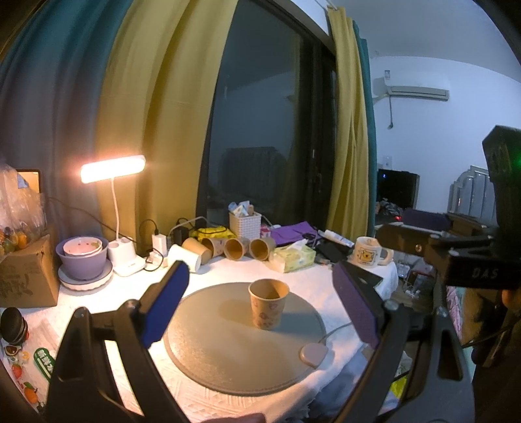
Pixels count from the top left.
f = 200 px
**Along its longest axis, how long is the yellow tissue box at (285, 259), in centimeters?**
16.2 cm

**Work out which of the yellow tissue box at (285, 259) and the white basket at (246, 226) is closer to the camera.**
the yellow tissue box

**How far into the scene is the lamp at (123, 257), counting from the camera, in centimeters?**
48.2 cm

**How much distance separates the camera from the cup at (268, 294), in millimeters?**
383 mm

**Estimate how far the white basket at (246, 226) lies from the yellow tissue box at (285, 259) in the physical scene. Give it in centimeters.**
23.3 cm

